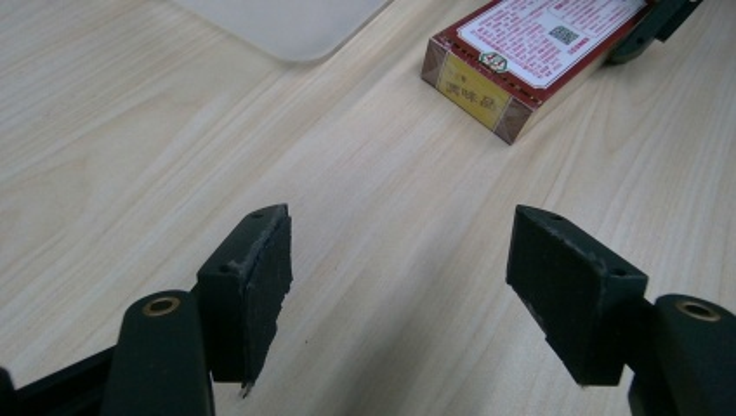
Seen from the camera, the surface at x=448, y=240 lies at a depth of 0.150 metres.
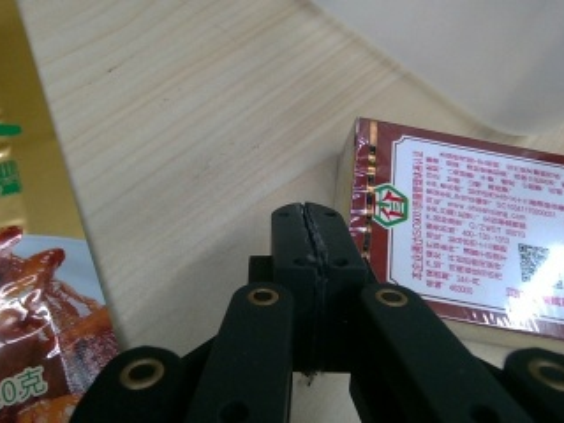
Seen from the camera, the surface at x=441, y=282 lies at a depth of 0.102 metres.
